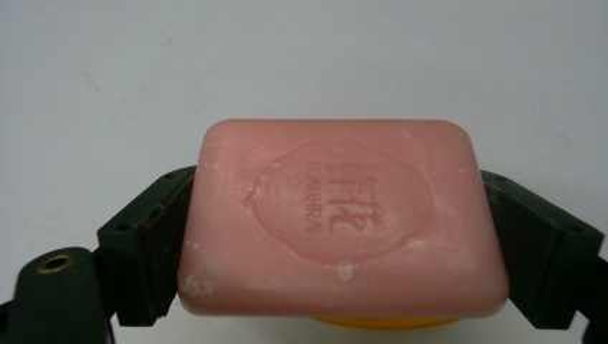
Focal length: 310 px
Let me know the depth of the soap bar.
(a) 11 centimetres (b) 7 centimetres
(b) 7 centimetres
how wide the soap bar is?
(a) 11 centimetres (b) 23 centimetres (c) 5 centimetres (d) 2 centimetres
(c) 5 centimetres
